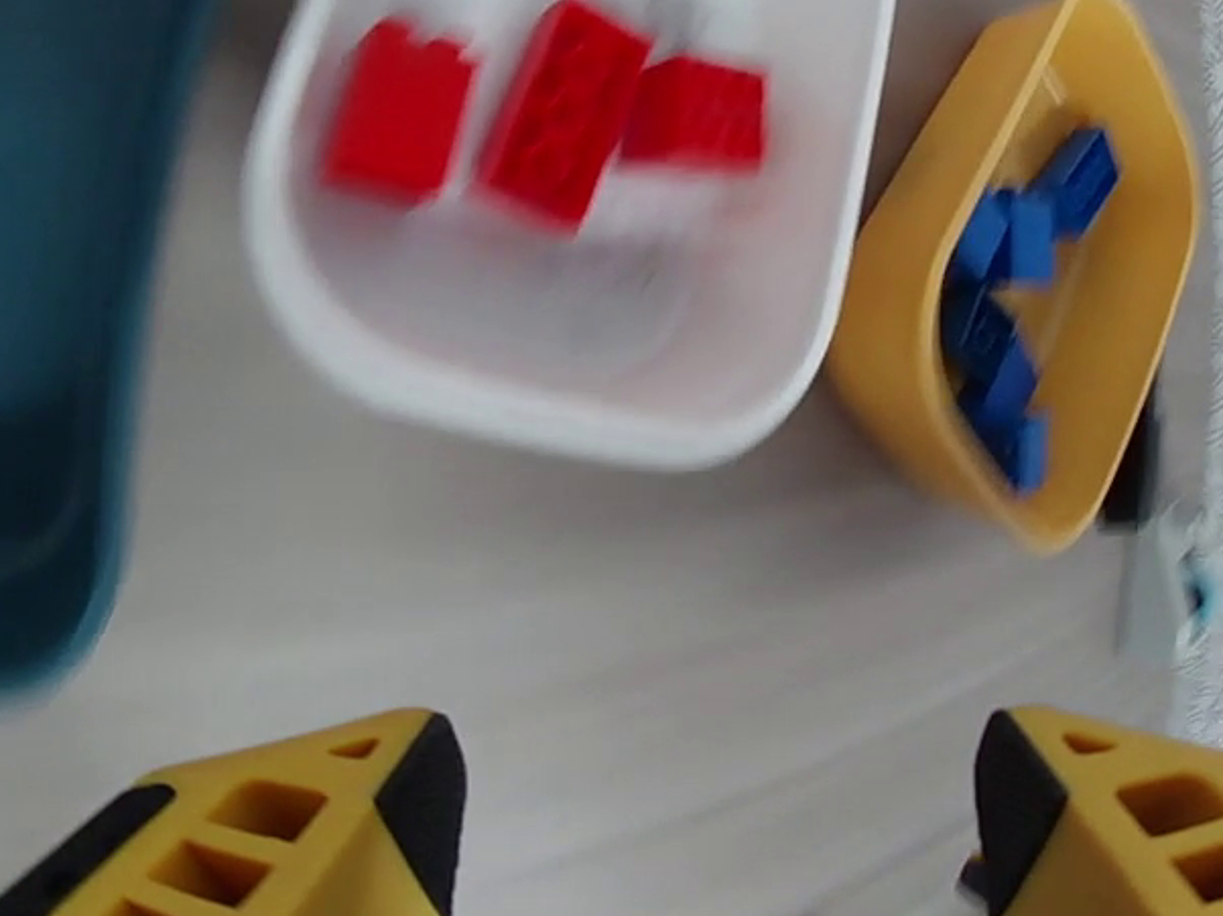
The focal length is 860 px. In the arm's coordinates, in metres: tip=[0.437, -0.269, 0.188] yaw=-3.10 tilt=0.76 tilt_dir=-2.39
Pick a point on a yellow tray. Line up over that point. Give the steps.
Yellow tray: pixel (1132, 269)
Where the gripper would land: (345, 520)
Error right in the image ≈ 0.376 m
Error up in the image ≈ 0.092 m
Image right, in the arm's axes = (cos(yaw), sin(yaw)) = (cos(-3.10), sin(-3.10)) = (-0.999, -0.042)
Image up, in the arm's axes = (-sin(yaw), cos(yaw)) = (0.042, -0.999)
Move = error right · image right + error up · image up = 0.376 · (-0.999, -0.042) + 0.092 · (0.042, -0.999) = (-0.372, -0.108) m
Target = tip + move = (0.437, -0.269) + (-0.372, -0.108) = (0.065, -0.377) m
Distance to move = √((-0.372)² + (-0.108)²) = 0.387 m
Lined up before moving (within 0.02 m)? 0.387 ≥ 0.02, so no
